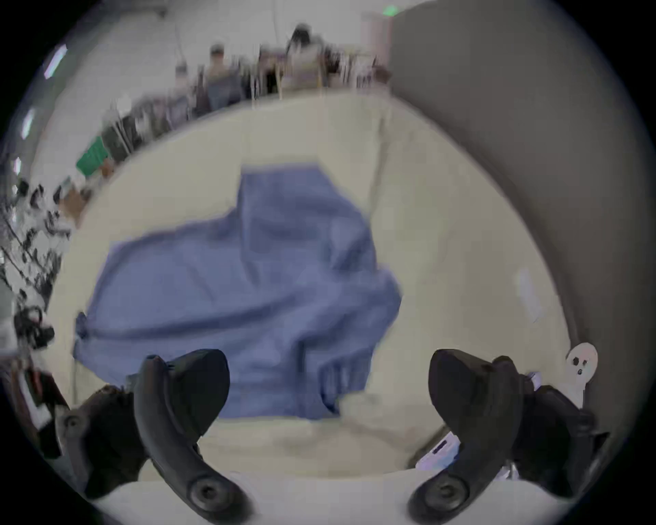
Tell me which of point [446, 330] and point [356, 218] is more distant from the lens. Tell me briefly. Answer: Point [356, 218].
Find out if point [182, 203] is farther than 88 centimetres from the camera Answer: no
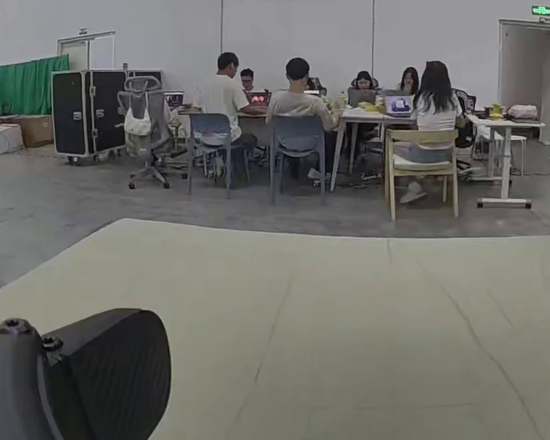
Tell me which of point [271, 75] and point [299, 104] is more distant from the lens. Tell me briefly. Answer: Point [271, 75].
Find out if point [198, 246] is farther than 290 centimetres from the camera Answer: no
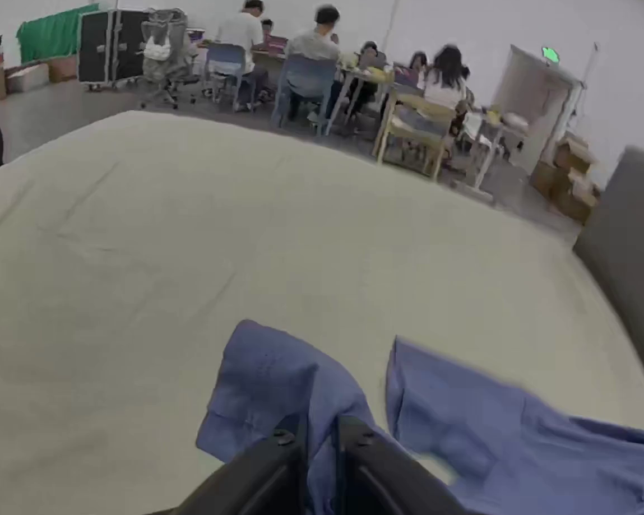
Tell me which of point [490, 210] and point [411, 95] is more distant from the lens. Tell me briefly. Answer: Point [411, 95].
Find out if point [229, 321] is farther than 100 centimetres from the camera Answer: no
